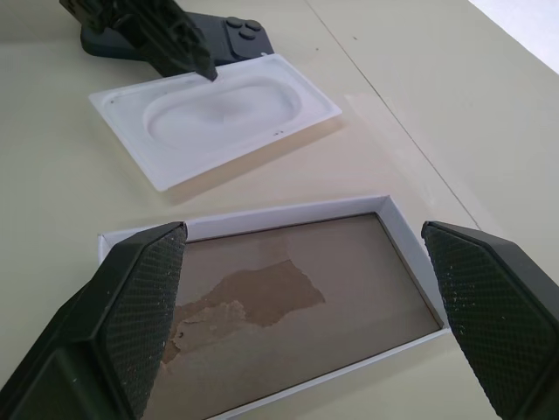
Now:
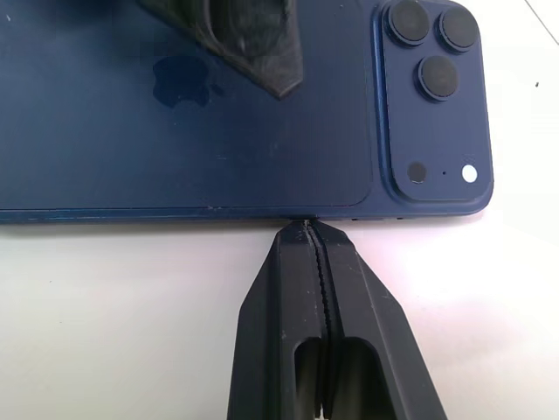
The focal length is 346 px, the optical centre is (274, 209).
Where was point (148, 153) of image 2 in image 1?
[126, 48]
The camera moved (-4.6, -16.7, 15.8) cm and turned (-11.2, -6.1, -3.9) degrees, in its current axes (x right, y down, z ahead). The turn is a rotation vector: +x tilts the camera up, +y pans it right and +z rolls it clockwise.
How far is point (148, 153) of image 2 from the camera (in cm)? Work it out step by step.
In image 1: (126, 48)
Lens distortion: small
Corrected for the turn = (126, 48) rotated by (11.2, 6.1, 3.9) degrees = (167, -45)
Shift in y = -45 - 153 = -198 px
Pixels from centre = -45 - 209 = -254 px
Depth = (focal length * move down - pixels from centre * move ahead) / shift = (346 * (-16.7) - (-254) * 15.8) / (-198) = (-5778.2 - (-4013.2)) / (-198) = -1765 / (-198) = 8.9 cm
